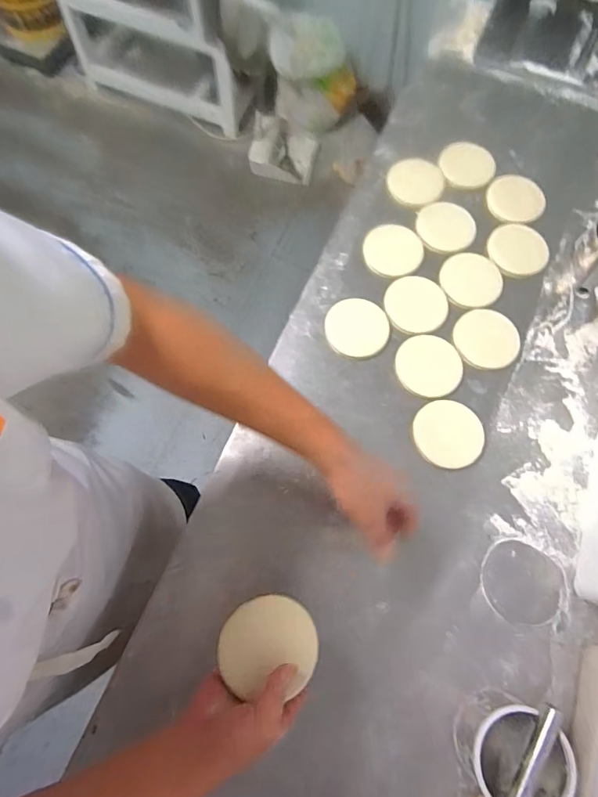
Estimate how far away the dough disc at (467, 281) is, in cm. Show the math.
Endpoints: (438, 280), (503, 280)
Real size ≈ 10.8 cm
Size in the image = 503 - 438 = 65 px
Focal length ≈ 440 px
Depth = focal length × real size / size in the image = 440 × 10.8 / 65 = 73.1 cm
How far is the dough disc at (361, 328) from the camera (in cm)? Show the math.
Endpoints: (324, 328), (390, 328)
Real size ≈ 10.5 cm
Size in the image = 390 - 324 = 66 px
Depth = focal length × real size / size in the image = 440 × 10.5 / 66 = 70.0 cm
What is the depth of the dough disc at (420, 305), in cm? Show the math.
Endpoints: (383, 306), (449, 306)
Real size ≈ 10.6 cm
Size in the image = 449 - 383 = 66 px
Depth = focal length × real size / size in the image = 440 × 10.6 / 66 = 70.7 cm
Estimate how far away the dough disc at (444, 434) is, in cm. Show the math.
Endpoints: (412, 434), (485, 435)
Real size ≈ 10.7 cm
Size in the image = √((485 - 412)² + (435 - 434)²) = 73 px
Depth = focal length × real size / size in the image = 440 × 10.7 / 73 = 64.5 cm
